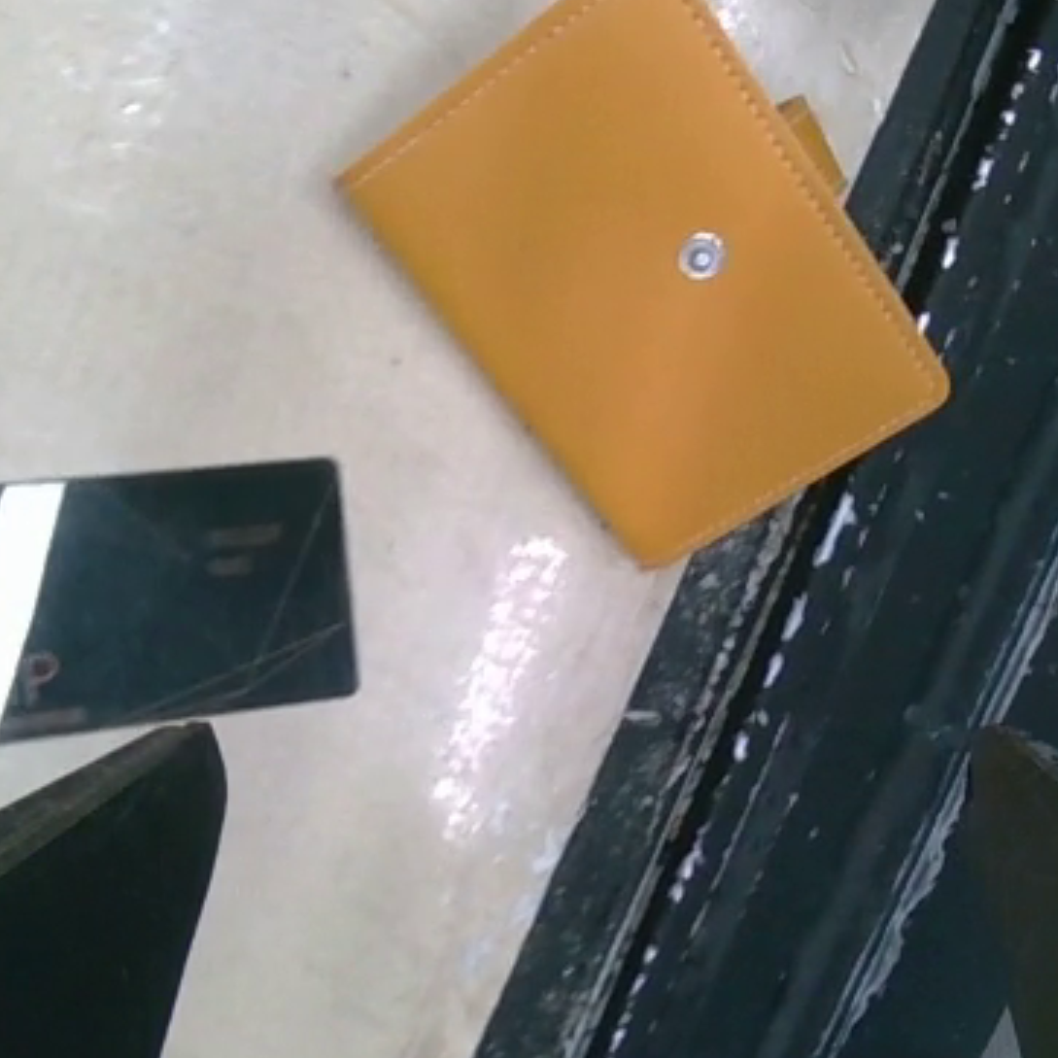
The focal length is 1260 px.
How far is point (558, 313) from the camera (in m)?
0.243
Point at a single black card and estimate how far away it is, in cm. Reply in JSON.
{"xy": [123, 598], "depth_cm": 25.4}
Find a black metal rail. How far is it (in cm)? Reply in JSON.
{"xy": [1030, 412], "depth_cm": 30.4}
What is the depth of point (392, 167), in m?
0.231
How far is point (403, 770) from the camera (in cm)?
28.4
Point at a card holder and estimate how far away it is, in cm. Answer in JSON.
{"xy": [654, 255], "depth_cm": 23.6}
